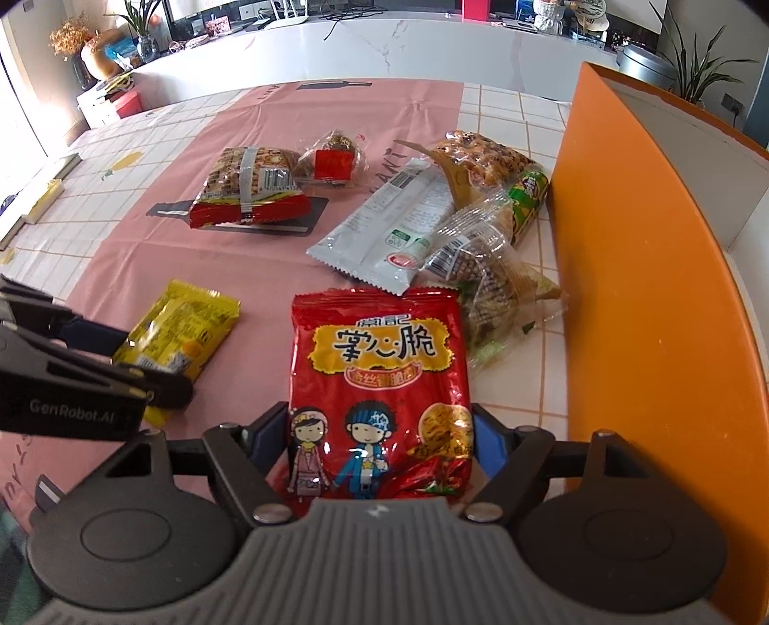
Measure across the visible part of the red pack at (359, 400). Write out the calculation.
Physical size ≈ 6.8 cm
Edges: (290, 400), (469, 400)
Apparent size = 469 − 290 = 179 px
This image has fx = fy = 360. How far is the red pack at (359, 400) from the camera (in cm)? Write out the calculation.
Distance = focal length × physical size ÷ apparent size = 360 × 6.8 ÷ 179 = 13.7 cm
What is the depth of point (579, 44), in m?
0.99
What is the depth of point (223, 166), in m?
0.21
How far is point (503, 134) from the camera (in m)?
0.30
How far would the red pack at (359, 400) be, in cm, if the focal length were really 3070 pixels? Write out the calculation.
Distance = focal length × physical size ÷ apparent size = 3070 × 6.8 ÷ 179 = 116.6 cm
